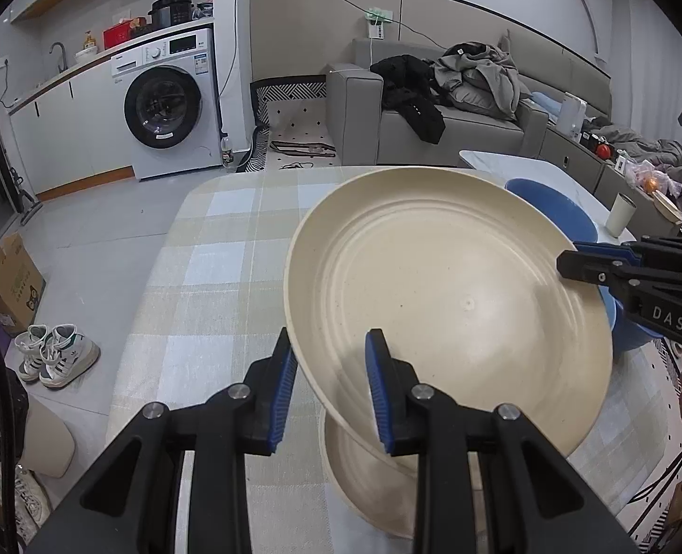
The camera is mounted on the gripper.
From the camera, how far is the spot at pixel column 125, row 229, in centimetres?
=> 148.5 centimetres or so.
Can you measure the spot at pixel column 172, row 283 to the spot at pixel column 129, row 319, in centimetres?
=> Estimated: 90.5 centimetres.
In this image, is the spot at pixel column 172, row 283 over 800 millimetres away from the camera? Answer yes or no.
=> no
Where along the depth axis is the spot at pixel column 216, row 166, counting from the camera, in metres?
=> Somewhere near 1.913 metres.
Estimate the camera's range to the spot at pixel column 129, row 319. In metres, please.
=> About 1.015 metres.
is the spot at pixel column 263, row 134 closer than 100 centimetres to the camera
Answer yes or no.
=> no
